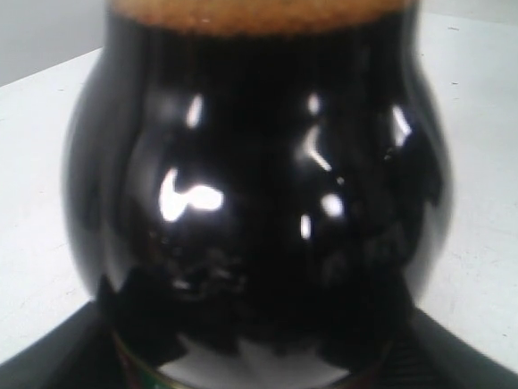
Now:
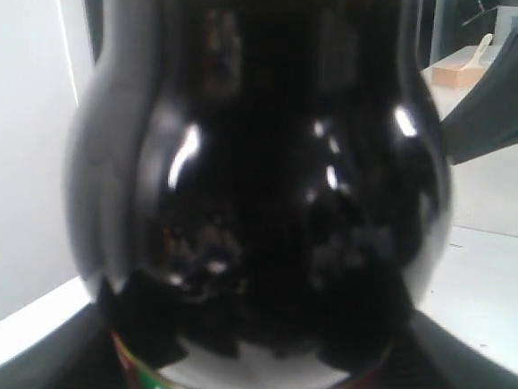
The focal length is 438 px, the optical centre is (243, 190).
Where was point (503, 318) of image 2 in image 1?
[481, 68]
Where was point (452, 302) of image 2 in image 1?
[441, 59]
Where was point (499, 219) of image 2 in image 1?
[506, 8]
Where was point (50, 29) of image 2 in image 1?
out of view
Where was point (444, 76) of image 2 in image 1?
out of view
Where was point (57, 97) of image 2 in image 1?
out of view
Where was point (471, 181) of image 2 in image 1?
out of view
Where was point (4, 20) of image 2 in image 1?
out of view
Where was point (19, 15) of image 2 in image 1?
out of view
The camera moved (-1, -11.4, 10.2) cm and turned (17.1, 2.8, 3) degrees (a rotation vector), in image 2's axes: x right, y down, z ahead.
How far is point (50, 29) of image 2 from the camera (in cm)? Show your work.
In image 1: out of view, so can't triangulate
Depth ~ 88.0 cm
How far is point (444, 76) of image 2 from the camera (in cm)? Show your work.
In image 1: out of view, so can't triangulate
Depth ~ 146.3 cm
